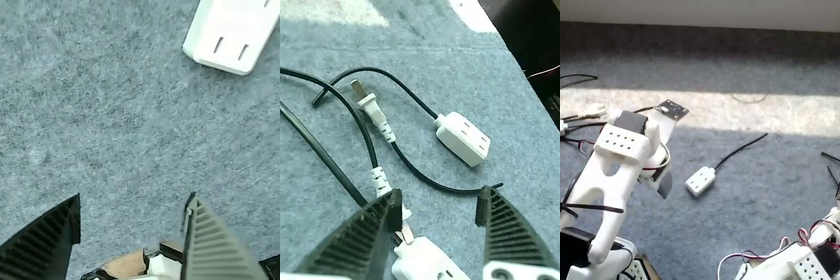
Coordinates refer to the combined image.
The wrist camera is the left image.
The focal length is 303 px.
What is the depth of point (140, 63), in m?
0.15
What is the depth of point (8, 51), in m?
0.15
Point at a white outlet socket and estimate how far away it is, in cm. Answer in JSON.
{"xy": [235, 29], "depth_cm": 12.8}
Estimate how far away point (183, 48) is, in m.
0.15
